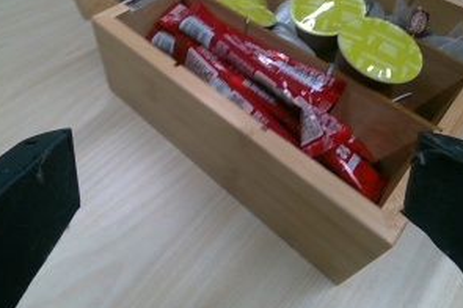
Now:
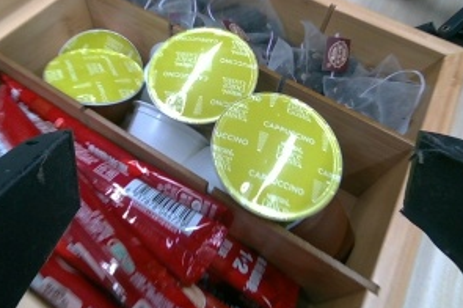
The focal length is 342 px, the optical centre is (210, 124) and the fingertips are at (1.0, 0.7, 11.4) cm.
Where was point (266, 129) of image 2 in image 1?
[373, 34]
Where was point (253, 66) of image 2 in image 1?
[362, 7]
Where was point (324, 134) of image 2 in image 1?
[411, 45]
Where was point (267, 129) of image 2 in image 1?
[374, 35]
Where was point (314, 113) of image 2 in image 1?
[405, 33]
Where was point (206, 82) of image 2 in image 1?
[330, 13]
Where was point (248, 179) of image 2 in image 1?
[361, 56]
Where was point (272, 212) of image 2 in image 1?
[375, 75]
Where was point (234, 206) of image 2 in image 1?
[346, 79]
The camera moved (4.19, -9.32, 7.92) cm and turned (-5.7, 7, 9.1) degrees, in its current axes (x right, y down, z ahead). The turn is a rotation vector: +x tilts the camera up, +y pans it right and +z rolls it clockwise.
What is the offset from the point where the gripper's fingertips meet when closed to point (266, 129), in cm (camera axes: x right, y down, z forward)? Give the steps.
Match in image 1: (373, 34)
Lens distortion: small
Corrected for the turn = (373, 34) rotated by (5.7, -7, -9.1) degrees = (311, -20)
Parallax in y = -20 − 129 = -149 px
Pixels from centre = -20 − 124 = -144 px
Depth = (focal length × move down − pixels from centre × move ahead) ÷ parallax = (342 × (-9.32) − (-144) × 7.92) ÷ (-149) = (-3187.44 − (-1140.48)) ÷ (-149) = -2046.96 ÷ (-149) = 13.7 cm
Right of the camera = (x − centre x) × depth ÷ focal length = (266 − 210) × 13.7 ÷ 342 = 2.2 cm
Down from the camera = (y − centre y) × depth ÷ focal length = (129 − 124) × 13.7 ÷ 342 = 0.2 cm
From the fingertips = (right, down, depth) − fingertips = (2.2, 0.2, 13.7) − (1.0, 0.7, 11.4) = (1.2, -0.5, 2.3) cm
Would closing now pinch that exact spot? no
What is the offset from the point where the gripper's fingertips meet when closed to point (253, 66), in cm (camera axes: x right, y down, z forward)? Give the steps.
Match in image 1: (362, 7)
Lens distortion: small
Corrected for the turn = (362, 7) rotated by (5.7, -7, -9.1) degrees = (297, -46)
Parallax in y = -46 − 66 = -112 px
Pixels from centre = -46 − 124 = -170 px
Depth = (focal length × move down − pixels from centre × move ahead) ÷ parallax = (342 × (-9.32) − (-170) × 7.92) ÷ (-112) = (-3187.44 − (-1346.4)) ÷ (-112) = -1841.04 ÷ (-112) = 16.4 cm
Right of the camera = (x − centre x) × depth ÷ focal length = (253 − 210) × 16.4 ÷ 342 = 2.1 cm
Down from the camera = (y − centre y) × depth ÷ focal length = (66 − 124) × 16.4 ÷ 342 = -2.8 cm
From the fingertips = (right, down, depth) − fingertips = (2.1, -2.8, 16.4) − (1.0, 0.7, 11.4) = (1.1, -3.5, 5.0) cm
Would closing now pinch that exact spot? no
